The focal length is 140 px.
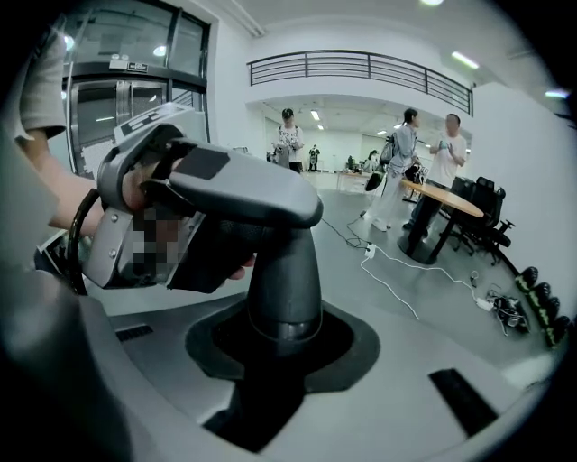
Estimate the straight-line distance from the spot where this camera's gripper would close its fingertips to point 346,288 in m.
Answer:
1.107

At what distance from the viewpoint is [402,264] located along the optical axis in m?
1.137

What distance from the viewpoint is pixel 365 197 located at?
3080mm

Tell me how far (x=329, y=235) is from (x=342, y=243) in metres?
0.187

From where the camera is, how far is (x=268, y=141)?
4930 millimetres

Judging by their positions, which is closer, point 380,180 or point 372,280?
point 372,280

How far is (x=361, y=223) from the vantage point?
190.3cm

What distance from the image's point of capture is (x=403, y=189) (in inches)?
53.80

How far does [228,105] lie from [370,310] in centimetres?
429.3

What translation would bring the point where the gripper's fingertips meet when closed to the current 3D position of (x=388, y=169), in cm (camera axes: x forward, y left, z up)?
(130.2, -131.3, 76.4)

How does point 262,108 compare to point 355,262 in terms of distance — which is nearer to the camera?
point 355,262

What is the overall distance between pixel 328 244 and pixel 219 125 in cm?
324.0

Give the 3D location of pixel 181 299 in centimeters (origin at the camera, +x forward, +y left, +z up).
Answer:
(87.0, 83.1, -59.5)

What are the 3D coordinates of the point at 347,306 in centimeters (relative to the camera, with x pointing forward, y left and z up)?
(84.9, -45.3, -58.2)

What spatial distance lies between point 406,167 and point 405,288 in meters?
1.295

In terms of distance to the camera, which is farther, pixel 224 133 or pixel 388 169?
pixel 224 133

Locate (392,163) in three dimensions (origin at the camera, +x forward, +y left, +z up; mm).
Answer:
(1300, -1292, 739)

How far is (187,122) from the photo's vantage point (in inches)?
79.34

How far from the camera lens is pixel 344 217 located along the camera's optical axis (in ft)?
6.838

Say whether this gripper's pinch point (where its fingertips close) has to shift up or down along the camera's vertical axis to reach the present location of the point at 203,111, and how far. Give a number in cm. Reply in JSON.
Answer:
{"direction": "up", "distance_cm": 260.2}

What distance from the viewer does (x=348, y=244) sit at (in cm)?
148.0

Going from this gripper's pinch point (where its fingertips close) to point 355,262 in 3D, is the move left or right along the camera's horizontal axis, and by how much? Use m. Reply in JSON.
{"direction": "right", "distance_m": 0.704}

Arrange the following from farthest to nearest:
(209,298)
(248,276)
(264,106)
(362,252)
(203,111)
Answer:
(264,106) → (203,111) → (362,252) → (248,276) → (209,298)

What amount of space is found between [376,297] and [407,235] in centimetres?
133.3

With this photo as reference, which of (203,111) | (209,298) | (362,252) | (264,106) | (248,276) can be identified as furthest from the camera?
(264,106)

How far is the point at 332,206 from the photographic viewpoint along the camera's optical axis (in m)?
2.488

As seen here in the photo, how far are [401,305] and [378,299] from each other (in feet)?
0.686
